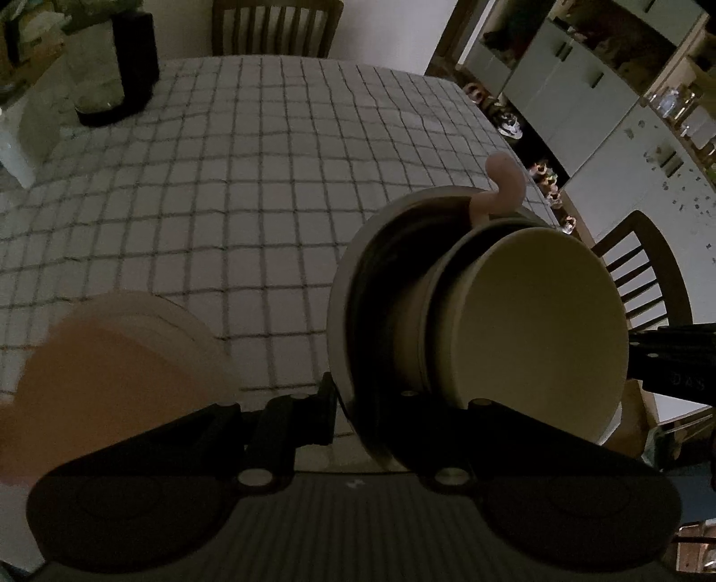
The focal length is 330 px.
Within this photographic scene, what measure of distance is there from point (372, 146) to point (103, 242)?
37.3 cm

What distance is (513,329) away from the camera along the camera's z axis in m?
0.165

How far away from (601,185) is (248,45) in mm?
2021

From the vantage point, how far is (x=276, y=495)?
0.176 ft

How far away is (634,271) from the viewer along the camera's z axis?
72.3 centimetres

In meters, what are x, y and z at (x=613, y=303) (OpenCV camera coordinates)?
(0.143, 0.002, 0.144)

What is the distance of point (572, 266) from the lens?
14.8 centimetres

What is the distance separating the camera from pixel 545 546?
0.035 meters

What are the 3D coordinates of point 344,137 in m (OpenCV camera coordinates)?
(-0.013, -0.229, 0.438)

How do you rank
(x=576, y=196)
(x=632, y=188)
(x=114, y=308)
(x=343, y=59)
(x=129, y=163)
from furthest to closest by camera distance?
1. (x=576, y=196)
2. (x=632, y=188)
3. (x=343, y=59)
4. (x=129, y=163)
5. (x=114, y=308)

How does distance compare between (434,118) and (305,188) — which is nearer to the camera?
(305,188)

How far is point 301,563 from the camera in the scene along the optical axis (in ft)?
0.123

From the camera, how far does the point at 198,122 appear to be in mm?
388

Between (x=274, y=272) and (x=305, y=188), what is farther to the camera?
(x=305, y=188)

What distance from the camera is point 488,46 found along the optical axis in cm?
214.7

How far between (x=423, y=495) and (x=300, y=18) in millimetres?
1352

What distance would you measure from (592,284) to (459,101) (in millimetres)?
621

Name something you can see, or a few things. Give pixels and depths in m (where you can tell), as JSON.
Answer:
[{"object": "ear-shaped handle", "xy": [503, 183]}, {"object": "wide grey bowl", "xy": [344, 286]}, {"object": "cream bowl", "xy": [537, 323], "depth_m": 0.163}]
